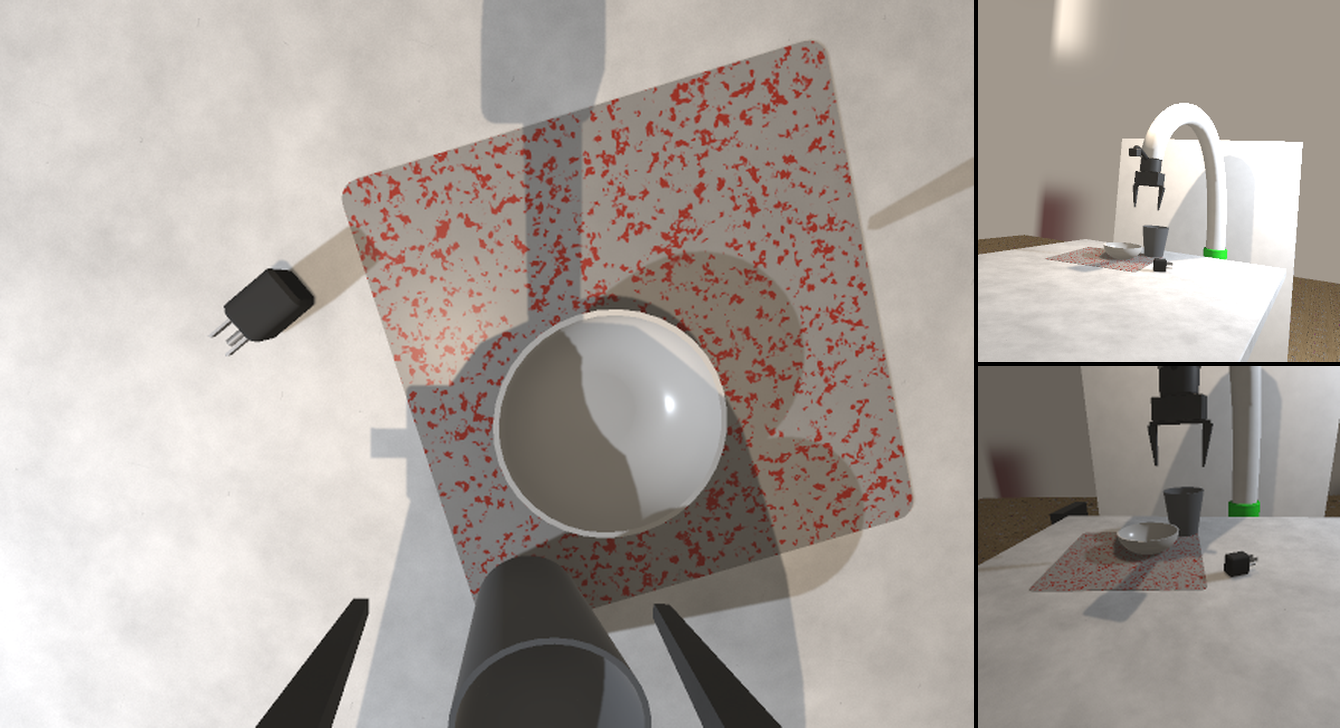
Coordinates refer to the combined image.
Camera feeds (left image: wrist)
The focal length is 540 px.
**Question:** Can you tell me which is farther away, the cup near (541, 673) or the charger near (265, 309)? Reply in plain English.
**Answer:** The cup is further away.

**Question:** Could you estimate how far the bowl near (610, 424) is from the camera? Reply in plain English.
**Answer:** About 0.315 meters from the camera.

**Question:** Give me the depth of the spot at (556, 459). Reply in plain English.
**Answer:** Looks like 0.315 meters.

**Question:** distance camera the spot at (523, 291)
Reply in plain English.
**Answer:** Its depth is about 0.307 meters.

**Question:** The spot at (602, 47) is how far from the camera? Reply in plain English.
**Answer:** Its depth is about 0.291 meters.

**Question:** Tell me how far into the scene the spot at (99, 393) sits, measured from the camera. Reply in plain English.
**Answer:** Its depth is about 0.311 meters.

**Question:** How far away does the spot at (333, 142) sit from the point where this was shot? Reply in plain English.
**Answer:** Roughly 0.294 meters from the viewpoint.

